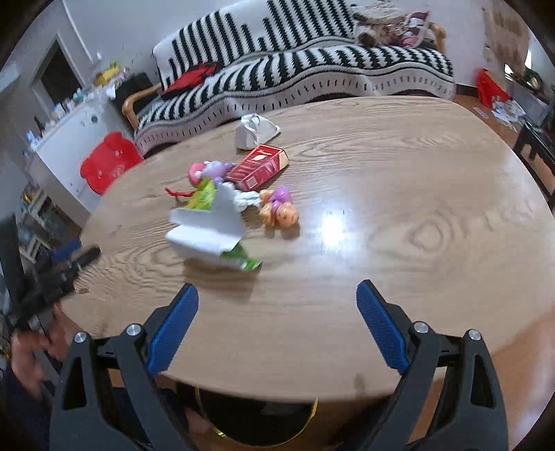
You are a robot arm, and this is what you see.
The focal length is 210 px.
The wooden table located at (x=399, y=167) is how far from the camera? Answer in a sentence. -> Seen from the camera, the wooden table located at (x=399, y=167) lies at a depth of 0.261 meters.
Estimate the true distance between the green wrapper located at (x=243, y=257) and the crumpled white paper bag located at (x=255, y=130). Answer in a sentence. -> The Euclidean distance from the green wrapper located at (x=243, y=257) to the crumpled white paper bag located at (x=255, y=130) measures 0.246 meters.
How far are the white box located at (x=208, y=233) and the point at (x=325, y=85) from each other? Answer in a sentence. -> In the real scene, the white box located at (x=208, y=233) and the point at (x=325, y=85) are separated by 0.779 meters, point to point.
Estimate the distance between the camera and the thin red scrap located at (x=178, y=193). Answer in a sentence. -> The thin red scrap located at (x=178, y=193) has a depth from the camera of 0.352 meters.
